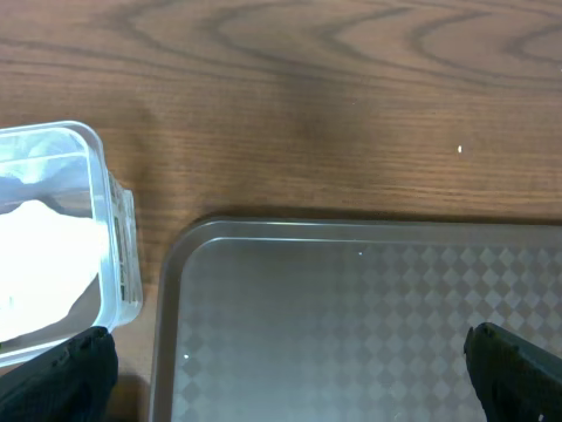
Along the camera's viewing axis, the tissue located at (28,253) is 289 millimetres out.
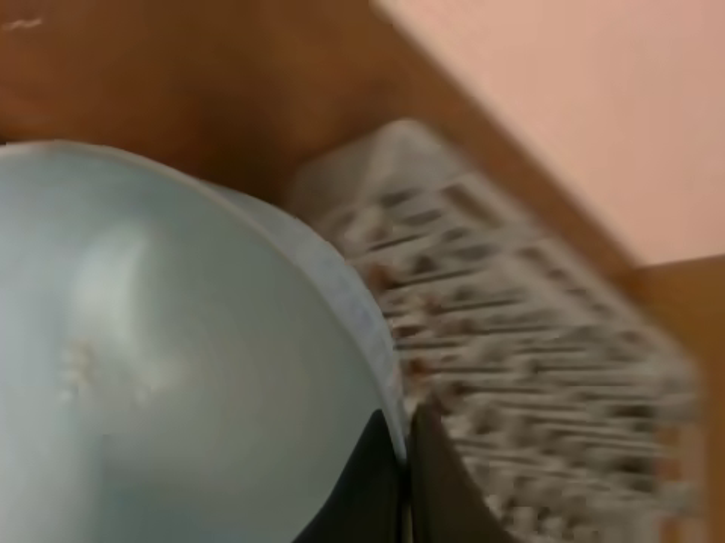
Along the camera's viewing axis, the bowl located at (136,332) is 132 millimetres out.
